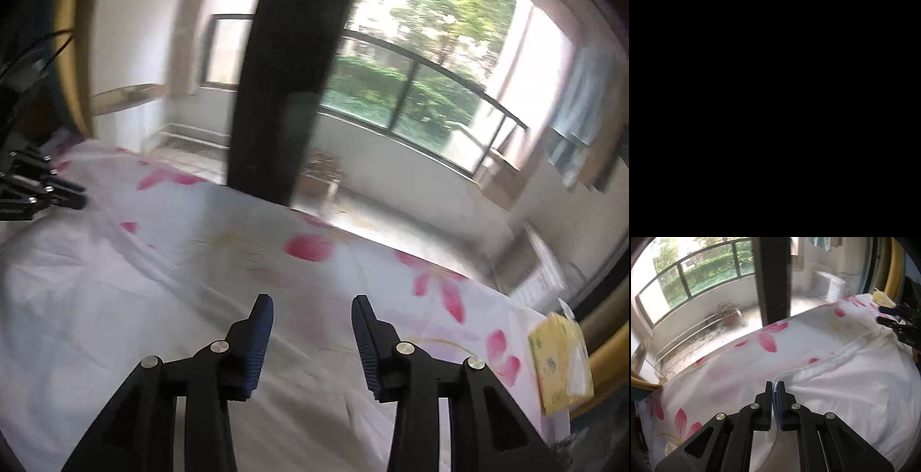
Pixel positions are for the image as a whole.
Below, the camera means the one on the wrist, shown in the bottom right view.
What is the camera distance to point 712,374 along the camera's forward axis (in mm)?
151

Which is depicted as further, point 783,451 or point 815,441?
point 783,451

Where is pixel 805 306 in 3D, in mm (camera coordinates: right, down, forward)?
(493, -770, 1577)

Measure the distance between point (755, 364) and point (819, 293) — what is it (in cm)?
206.1

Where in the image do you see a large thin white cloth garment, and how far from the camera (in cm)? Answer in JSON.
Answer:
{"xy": [857, 385], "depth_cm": 12.8}

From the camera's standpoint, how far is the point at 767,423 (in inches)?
2.63

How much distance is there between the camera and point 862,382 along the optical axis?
0.13 metres

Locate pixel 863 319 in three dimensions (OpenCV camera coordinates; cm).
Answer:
(23.7, -9.8, 21.6)

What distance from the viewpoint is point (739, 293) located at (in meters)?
1.30

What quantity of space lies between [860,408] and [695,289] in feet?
5.72

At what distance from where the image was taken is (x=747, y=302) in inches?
57.25

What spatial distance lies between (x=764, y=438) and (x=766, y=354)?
4.70 inches

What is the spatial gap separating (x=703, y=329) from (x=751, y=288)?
90.1cm

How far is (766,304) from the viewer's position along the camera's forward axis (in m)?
0.23

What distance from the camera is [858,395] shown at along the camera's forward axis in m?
0.12

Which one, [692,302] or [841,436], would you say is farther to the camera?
[692,302]

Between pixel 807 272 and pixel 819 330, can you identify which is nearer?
pixel 819 330

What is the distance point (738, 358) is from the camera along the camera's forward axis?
168mm
